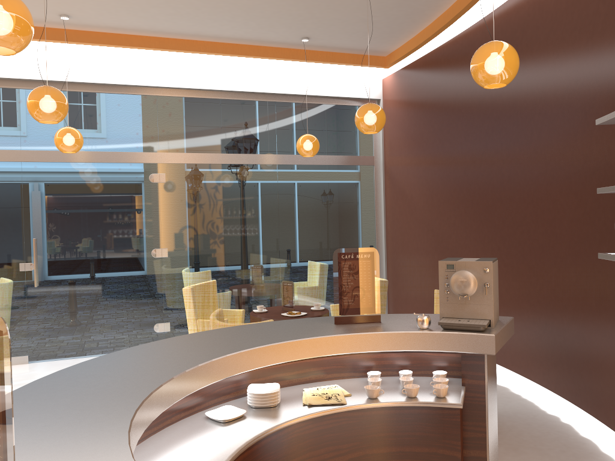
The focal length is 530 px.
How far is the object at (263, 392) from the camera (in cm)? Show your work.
Opposite edges: (246, 391), (280, 391)
True size ≈ 15.6 cm
Size in pixels = 280 − 246 = 34 px
Depth = focal length × true size / size in pixels = 530 × 15.6 / 34 = 243.2 cm
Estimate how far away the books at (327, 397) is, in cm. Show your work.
Opposite edges: (302, 397), (344, 396)
True size ≈ 19.8 cm
Size in pixels = √((344 − 302)² + (397 − 396)²) = 42 px
Depth = focal length × true size / size in pixels = 530 × 19.8 / 42 = 249.9 cm
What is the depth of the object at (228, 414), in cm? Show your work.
Opposite edges: (205, 413), (246, 411)
True size ≈ 18.0 cm
Size in pixels = √((246 − 205)² + (413 − 411)²) = 41 px
Depth = focal length × true size / size in pixels = 530 × 18.0 / 41 = 232.7 cm
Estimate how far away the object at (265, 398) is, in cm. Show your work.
Opposite edges: (247, 402), (280, 398)
True size ≈ 15.5 cm
Size in pixels = √((280 − 247)² + (402 − 398)²) = 33 px
Depth = focal length × true size / size in pixels = 530 × 15.5 / 33 = 248.9 cm
